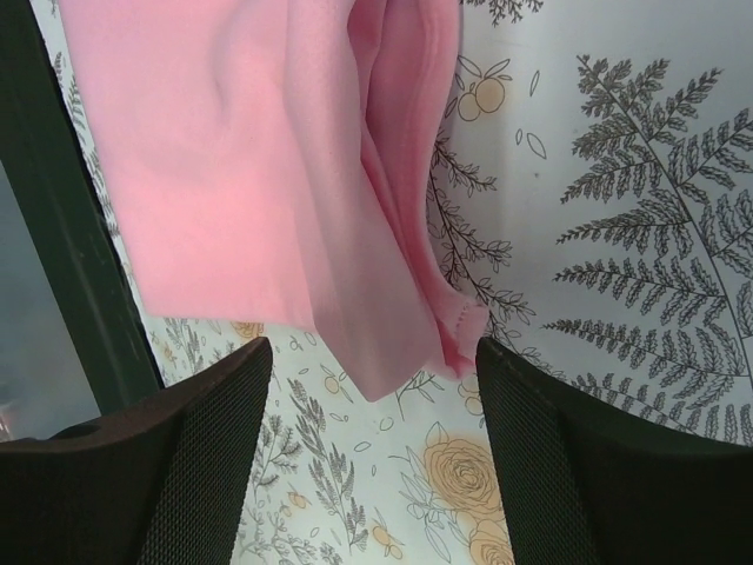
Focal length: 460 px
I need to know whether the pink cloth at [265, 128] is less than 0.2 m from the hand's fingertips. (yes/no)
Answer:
Yes.
